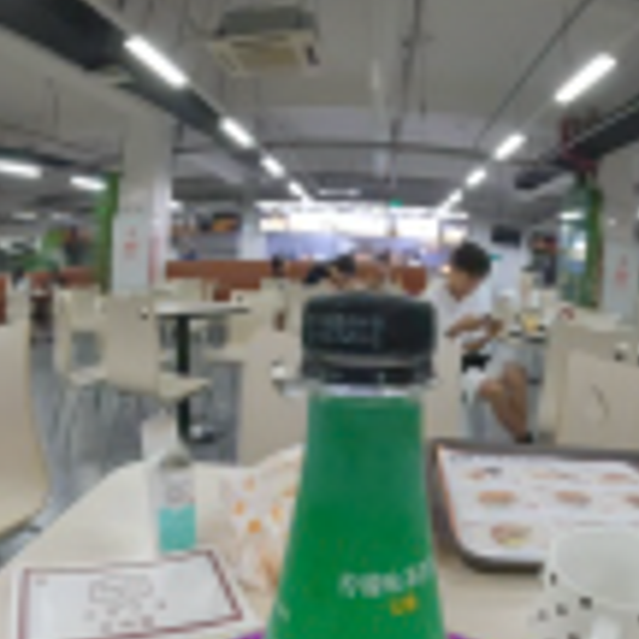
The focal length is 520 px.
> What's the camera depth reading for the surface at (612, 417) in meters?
0.74 m
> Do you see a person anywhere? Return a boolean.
True
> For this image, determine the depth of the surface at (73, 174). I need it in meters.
6.76 m
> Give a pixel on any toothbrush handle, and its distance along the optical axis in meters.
Not in view
